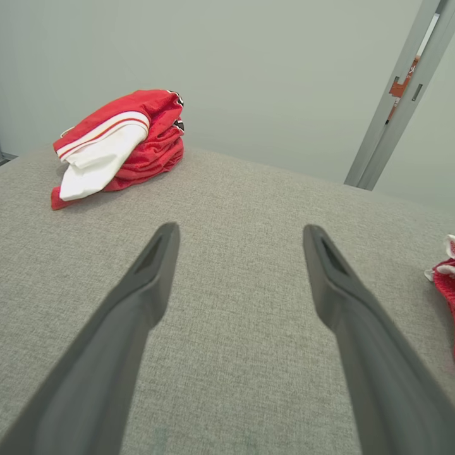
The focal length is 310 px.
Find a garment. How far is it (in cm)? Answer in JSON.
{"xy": [120, 147], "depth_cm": 30.3}
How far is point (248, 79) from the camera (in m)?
0.680
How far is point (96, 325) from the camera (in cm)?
6.7
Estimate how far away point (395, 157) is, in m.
0.717
